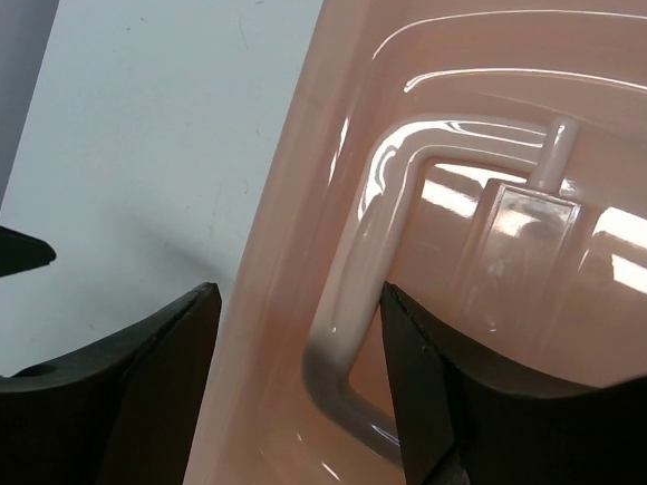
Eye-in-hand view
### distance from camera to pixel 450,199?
Approx. 14.3 cm.

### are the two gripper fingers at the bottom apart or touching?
The two fingers are apart, with a gap between them.

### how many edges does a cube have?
A cube has 12 edges.

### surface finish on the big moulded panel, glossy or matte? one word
Glossy

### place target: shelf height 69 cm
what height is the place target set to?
The place target is set to a shelf height of 69 cm.

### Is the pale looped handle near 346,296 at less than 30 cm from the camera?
Yes.

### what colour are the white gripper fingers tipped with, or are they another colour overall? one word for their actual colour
Black

